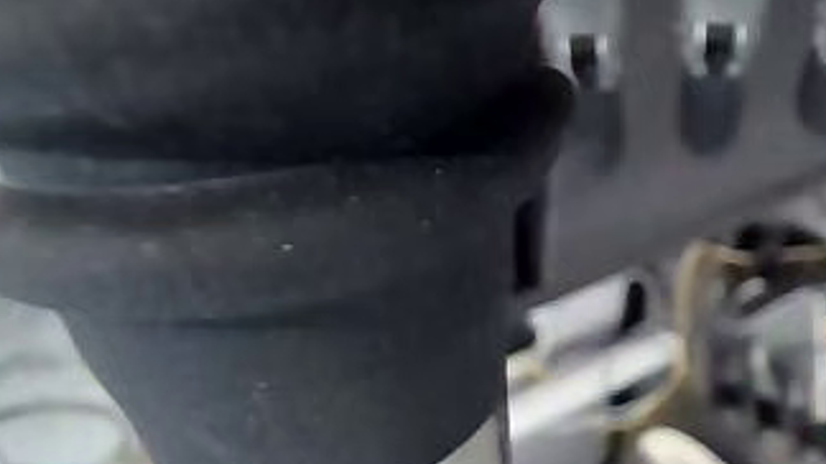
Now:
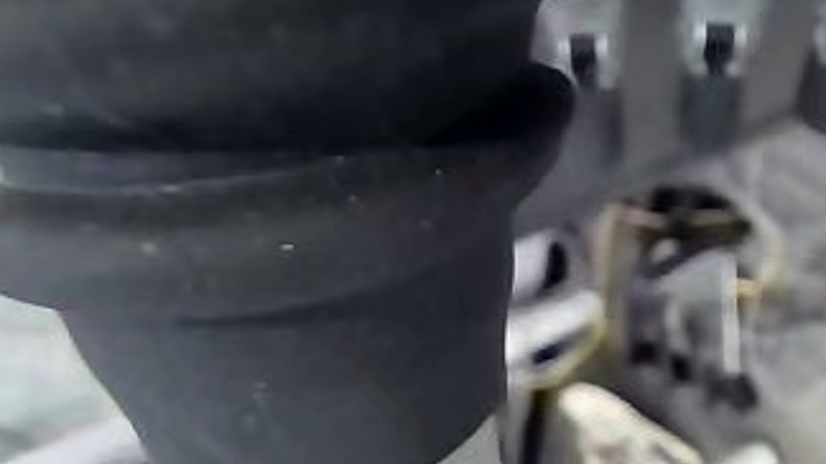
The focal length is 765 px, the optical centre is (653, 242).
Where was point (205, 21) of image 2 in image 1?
on the gripper
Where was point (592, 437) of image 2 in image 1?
out of view
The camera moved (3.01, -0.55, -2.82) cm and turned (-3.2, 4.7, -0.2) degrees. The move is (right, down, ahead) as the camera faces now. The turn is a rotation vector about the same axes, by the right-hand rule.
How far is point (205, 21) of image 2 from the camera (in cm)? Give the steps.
In image 1: it moves with the camera, so can't triangulate
Estimated depth ≈ 4.4 cm
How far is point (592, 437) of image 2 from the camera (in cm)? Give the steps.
In image 1: out of view, so can't triangulate
Estimated depth ≈ 116.4 cm
